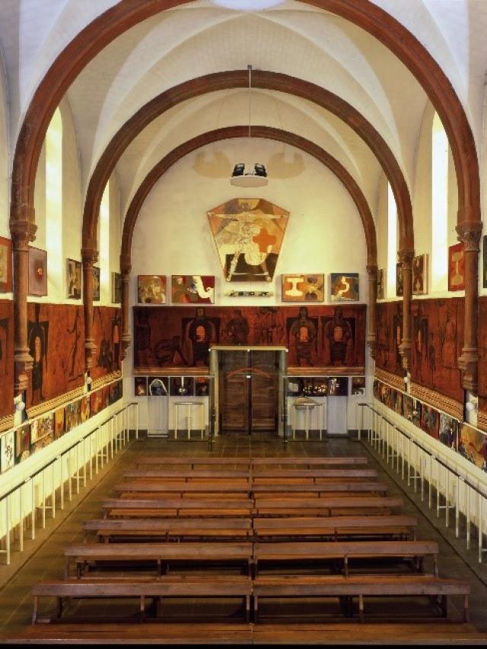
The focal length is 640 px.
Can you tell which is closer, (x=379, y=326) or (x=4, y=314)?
(x=4, y=314)

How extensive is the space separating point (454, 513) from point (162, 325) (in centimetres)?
1113

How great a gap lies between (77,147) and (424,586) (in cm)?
1212

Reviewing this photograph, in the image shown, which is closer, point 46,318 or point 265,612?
point 265,612

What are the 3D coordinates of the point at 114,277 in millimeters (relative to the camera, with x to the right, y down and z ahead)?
(-3803, -1402, 18750)

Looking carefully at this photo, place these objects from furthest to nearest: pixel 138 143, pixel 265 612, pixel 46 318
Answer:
pixel 138 143 → pixel 46 318 → pixel 265 612

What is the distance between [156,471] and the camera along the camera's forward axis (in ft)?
37.7

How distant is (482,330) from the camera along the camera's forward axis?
10500 mm

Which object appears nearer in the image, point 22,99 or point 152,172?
point 22,99

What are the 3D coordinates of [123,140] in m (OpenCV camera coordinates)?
(-2.93, -4.50, 15.52)

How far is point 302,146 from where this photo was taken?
65.5 ft

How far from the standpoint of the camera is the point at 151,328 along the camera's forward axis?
20094 mm

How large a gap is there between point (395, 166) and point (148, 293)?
28.4 feet

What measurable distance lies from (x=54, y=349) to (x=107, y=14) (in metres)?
6.38

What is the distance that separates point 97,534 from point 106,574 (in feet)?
2.63

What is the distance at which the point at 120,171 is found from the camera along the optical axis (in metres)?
18.9

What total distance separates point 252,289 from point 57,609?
46.0 feet

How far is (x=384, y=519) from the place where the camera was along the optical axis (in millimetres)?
8820

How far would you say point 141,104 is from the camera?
1520 cm

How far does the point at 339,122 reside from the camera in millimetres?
17797

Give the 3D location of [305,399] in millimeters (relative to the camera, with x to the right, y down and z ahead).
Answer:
(1899, 2295, 19469)

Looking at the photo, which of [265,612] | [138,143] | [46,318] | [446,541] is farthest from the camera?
[138,143]

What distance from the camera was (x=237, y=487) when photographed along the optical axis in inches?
415
